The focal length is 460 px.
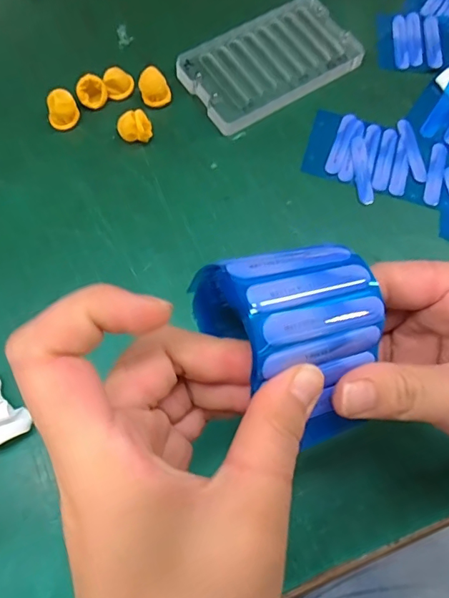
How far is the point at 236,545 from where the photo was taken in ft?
0.40

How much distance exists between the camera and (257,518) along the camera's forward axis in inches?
5.00

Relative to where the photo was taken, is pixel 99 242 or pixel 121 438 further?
pixel 99 242

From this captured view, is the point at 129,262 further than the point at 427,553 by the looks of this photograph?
No

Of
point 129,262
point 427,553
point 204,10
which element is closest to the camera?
point 129,262

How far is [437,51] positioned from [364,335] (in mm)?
294

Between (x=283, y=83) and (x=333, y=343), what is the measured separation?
0.770 feet

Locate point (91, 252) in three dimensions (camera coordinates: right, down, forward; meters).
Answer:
(-0.083, -0.029, 0.290)

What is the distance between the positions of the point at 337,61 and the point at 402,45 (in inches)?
2.53

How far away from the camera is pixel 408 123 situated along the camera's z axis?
33.4cm

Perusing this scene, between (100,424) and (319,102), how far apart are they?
11.73 inches

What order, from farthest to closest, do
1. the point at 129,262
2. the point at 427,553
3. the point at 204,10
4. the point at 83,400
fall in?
the point at 427,553, the point at 204,10, the point at 129,262, the point at 83,400

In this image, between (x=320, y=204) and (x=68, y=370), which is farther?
(x=320, y=204)

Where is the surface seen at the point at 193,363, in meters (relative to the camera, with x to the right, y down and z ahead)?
(-0.011, 0.022, 0.157)

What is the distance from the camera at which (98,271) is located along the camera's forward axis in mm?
286

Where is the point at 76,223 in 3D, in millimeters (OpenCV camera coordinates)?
(-94, -48, 295)

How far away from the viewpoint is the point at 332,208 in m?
0.31

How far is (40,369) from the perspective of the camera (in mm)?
117

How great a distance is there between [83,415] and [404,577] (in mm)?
427

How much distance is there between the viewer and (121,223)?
0.29 meters

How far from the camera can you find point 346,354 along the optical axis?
16.7cm

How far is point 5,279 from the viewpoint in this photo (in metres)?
0.28
